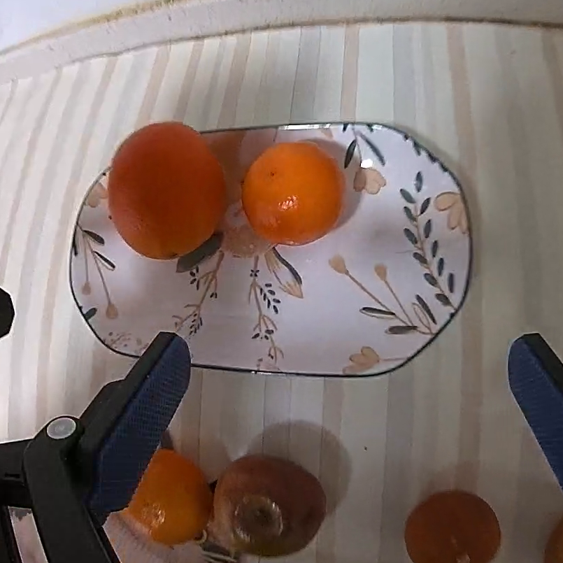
Width across the smaller orange, please.
A. 13 centimeters
B. 6 centimeters
B.
At what distance from the camera does the smaller orange appear?
A. 105 centimeters
B. 50 centimeters
C. 24 centimeters
C.
Give me the range from the camera to the round orange-brown fruit.
A. 18 centimeters
B. 38 centimeters
A.
